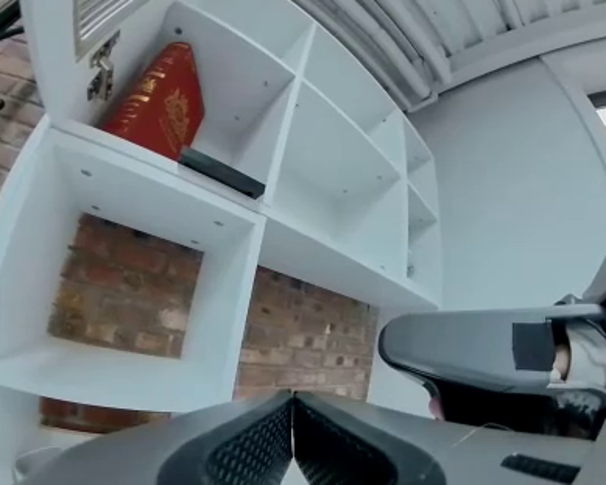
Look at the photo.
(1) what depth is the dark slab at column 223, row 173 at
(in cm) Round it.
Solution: 29
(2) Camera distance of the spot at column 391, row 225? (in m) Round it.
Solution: 0.66
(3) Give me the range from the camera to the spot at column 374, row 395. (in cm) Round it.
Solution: 78
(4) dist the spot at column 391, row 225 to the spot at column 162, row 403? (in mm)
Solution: 657
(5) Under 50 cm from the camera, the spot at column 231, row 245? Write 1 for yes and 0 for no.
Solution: 1
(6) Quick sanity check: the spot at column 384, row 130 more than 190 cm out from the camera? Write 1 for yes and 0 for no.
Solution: 0
